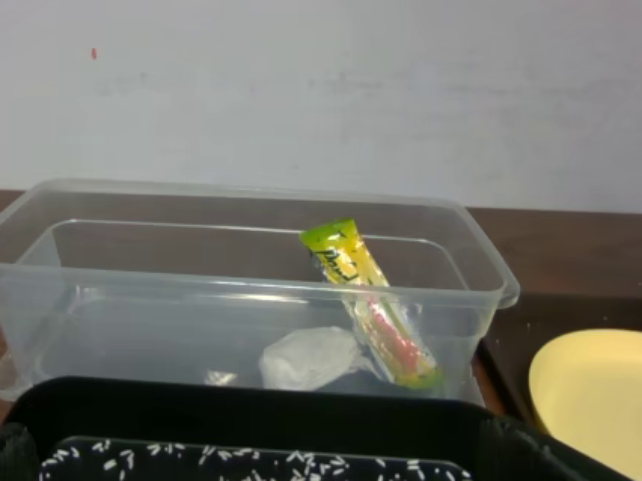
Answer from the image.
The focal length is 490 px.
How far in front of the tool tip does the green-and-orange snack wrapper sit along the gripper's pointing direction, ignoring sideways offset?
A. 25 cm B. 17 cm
A.
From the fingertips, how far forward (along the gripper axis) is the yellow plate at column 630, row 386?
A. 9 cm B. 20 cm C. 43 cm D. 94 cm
B.
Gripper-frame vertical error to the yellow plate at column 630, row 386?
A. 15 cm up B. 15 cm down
B.
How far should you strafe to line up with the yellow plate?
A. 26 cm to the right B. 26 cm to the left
A.
